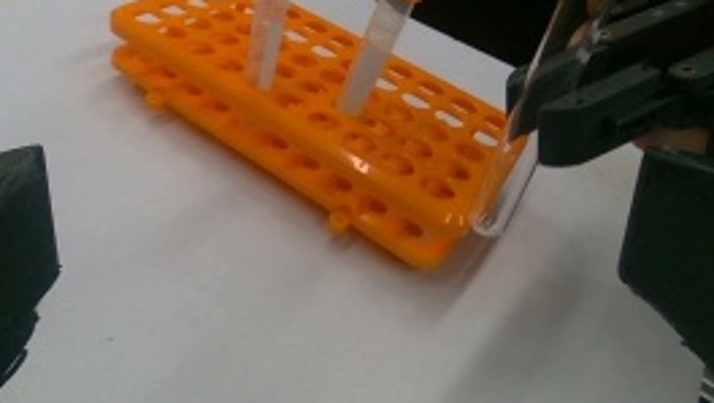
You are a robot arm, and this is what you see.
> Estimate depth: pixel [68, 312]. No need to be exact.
Estimated at 24 cm.
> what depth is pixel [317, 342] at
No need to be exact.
Around 27 cm.
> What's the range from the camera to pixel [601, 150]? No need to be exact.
I'd estimate 20 cm.
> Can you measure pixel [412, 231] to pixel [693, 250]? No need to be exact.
My estimate is 22 cm.
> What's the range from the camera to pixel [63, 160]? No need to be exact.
It's 30 cm away.
